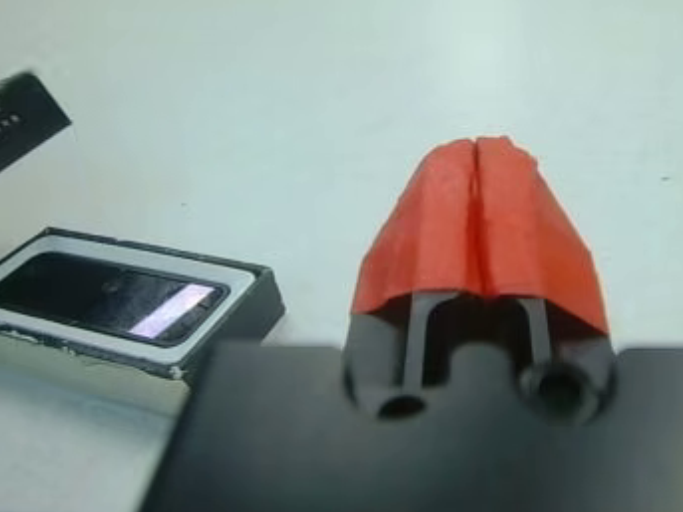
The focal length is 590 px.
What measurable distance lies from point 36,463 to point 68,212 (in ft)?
0.473

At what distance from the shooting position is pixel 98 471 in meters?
0.193

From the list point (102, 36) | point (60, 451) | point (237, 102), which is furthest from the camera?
point (102, 36)

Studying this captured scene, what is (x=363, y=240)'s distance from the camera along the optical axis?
9.88 inches

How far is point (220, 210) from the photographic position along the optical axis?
0.951 ft

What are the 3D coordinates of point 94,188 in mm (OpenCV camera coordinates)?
(-120, -35, 328)

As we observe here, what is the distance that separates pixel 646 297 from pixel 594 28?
272 mm

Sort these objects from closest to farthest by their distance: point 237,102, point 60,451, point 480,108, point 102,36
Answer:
point 60,451, point 480,108, point 237,102, point 102,36

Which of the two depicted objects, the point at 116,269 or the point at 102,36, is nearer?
the point at 116,269

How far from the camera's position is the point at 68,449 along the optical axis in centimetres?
20.2

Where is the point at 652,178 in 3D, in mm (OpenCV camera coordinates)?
(136, -34, 241)

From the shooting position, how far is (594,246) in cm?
21.7

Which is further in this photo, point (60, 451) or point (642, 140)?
point (642, 140)

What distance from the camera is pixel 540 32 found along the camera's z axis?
39.4 centimetres

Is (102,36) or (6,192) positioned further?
(102,36)

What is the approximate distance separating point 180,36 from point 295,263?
33.4 cm

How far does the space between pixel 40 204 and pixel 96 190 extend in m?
0.026

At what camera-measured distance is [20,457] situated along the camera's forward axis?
20.4 centimetres

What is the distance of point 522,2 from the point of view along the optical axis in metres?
0.452

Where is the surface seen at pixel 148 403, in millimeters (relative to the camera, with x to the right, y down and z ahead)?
(-57, 44, 202)

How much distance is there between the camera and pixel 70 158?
36.0 centimetres

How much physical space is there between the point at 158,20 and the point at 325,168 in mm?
331

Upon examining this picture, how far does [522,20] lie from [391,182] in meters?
0.225
